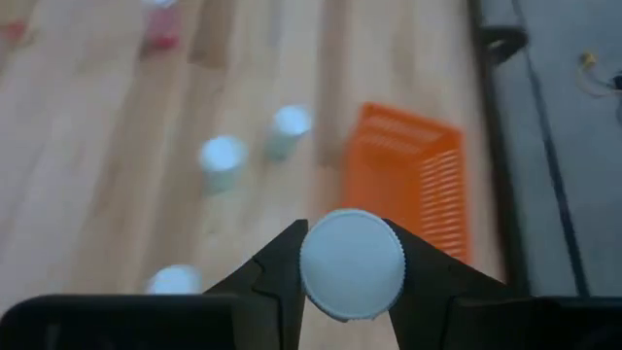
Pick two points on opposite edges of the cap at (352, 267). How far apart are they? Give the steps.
True size ≈ 2.7 cm
Edge pixels: (348, 209), (356, 318)
Size in the image = √((356 - 348)² + (318 - 209)²) = 109 px
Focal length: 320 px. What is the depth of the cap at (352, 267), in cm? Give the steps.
Distance = focal length × true size / size in the image = 320 × 2.7 / 109 = 7.9 cm
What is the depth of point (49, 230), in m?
0.229
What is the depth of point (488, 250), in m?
0.344
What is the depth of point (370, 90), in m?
0.364
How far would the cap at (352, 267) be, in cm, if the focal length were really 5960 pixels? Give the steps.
Distance = focal length × true size / size in the image = 5960 × 2.7 / 109 = 147.6 cm
